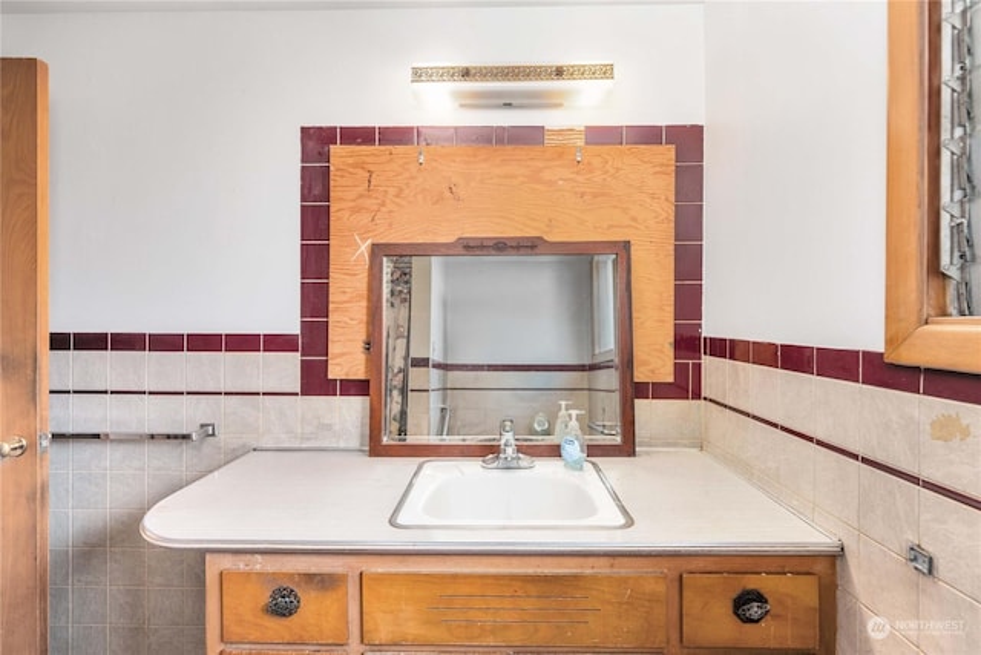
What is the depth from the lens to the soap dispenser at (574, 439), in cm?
161.1
